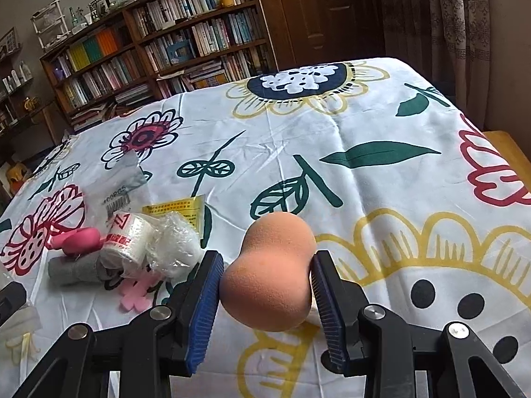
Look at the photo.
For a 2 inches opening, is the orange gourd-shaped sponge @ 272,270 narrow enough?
Yes
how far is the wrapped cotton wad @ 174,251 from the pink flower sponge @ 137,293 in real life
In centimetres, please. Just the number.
5.4
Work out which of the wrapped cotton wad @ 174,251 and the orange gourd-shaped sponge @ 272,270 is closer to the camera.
orange gourd-shaped sponge
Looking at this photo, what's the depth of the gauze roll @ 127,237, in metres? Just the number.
0.199
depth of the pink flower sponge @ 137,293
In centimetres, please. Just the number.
19.6
